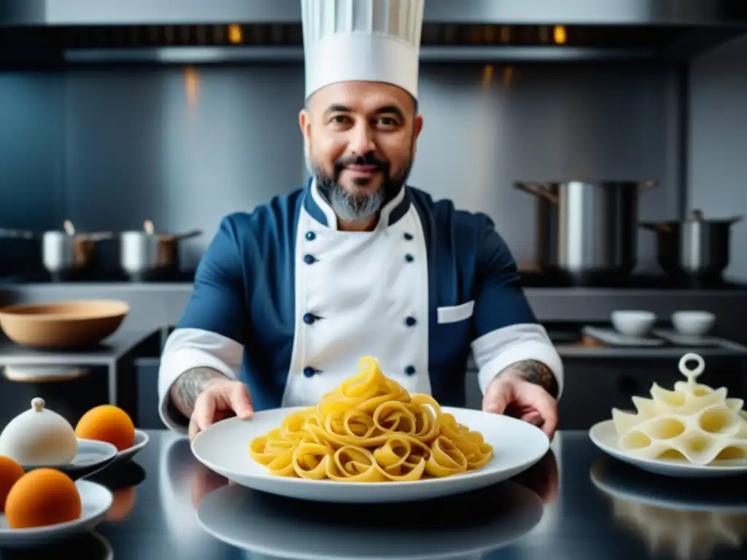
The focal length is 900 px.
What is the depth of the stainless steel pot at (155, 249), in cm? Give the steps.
Edges: (119, 258), (202, 232)
Actual size ≈ 30.0 cm
Size in pixels = √((202 - 119)² + (258 - 232)²) = 87 px
Distance from the camera = focal length × actual size / size in pixels = 900 × 30.0 / 87 = 310.3 cm
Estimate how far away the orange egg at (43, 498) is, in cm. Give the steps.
Edges: (5, 501), (81, 501)
Actual size ≈ 7.4 cm
Size in pixels = 81 - 5 = 76 px
Distance from the camera = focal length × actual size / size in pixels = 900 × 7.4 / 76 = 87.6 cm
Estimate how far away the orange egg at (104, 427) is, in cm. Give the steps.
Edges: (77, 423), (134, 442)
Actual size ≈ 8.1 cm
Size in pixels = √((134 - 77)² + (442 - 423)²) = 60 px
Distance from the camera = focal length × actual size / size in pixels = 900 × 8.1 / 60 = 121.5 cm
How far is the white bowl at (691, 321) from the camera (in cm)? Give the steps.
Edges: (671, 319), (716, 319)
Actual size ≈ 14.0 cm
Size in pixels = 716 - 671 = 45 px
Distance from the camera = focal length × actual size / size in pixels = 900 × 14.0 / 45 = 280.0 cm
